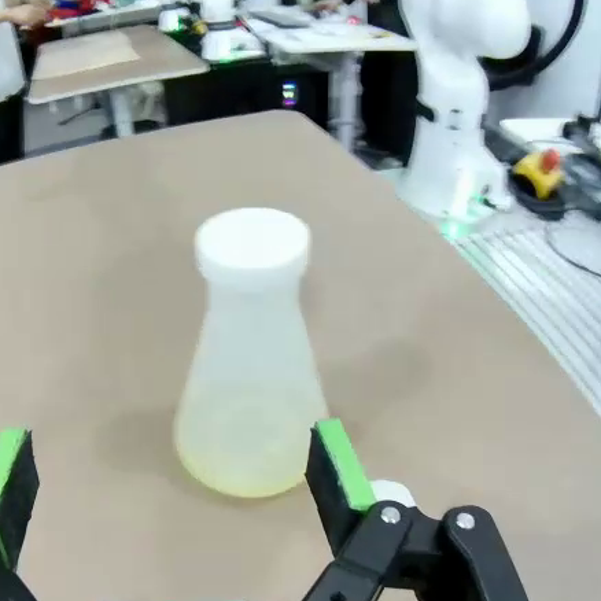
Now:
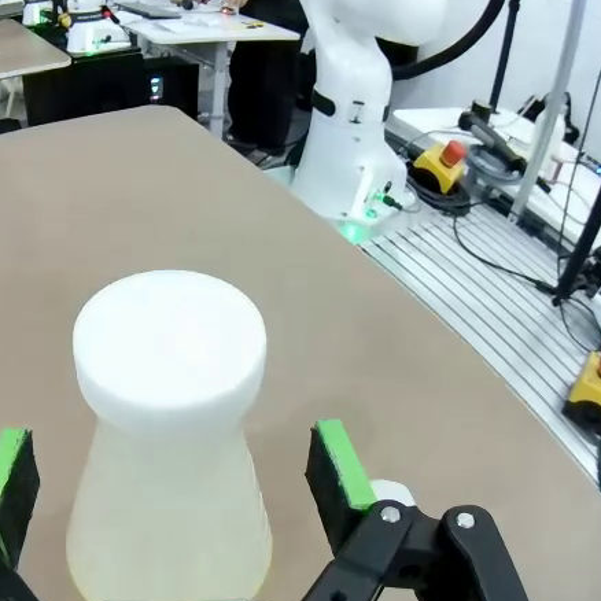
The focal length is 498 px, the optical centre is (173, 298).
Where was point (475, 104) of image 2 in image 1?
[579, 115]
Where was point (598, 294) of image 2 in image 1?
out of view
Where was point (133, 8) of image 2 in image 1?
[265, 17]
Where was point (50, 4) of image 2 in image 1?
[185, 11]
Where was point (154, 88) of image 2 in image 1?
[287, 94]
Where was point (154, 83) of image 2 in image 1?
[287, 88]
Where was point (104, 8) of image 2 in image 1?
[237, 18]
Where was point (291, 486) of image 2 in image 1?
[355, 404]
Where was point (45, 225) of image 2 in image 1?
[183, 206]
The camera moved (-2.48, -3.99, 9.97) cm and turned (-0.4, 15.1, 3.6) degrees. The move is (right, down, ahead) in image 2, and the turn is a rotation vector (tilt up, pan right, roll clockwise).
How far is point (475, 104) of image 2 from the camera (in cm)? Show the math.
Match in image 1: (579, 115)
Lens distortion: too large to triangulate
Depth ≈ 95.3 cm
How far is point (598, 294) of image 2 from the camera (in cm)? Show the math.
Match in image 1: out of view, so can't triangulate
Depth ≈ 53.1 cm
